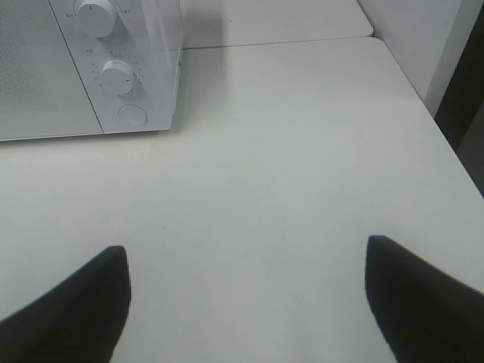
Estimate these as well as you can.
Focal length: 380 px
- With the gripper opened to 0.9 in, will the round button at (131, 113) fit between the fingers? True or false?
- false
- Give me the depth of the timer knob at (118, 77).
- 17.2 in
